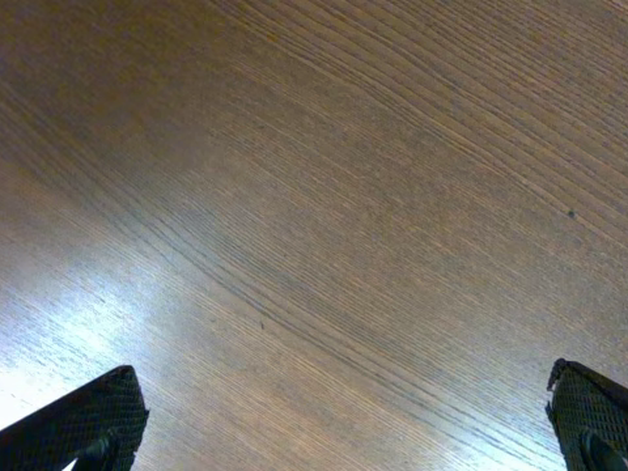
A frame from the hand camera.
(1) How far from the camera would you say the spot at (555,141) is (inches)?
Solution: Roughly 9.1 in.
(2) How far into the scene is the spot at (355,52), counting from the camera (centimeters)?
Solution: Roughly 25.3 cm.
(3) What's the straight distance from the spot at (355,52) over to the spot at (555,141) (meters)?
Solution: Roughly 0.128 m.
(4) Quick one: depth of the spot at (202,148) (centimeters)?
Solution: Roughly 29.4 cm.
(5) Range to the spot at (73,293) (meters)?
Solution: Roughly 0.352 m.
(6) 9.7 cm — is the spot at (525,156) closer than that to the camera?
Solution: No.
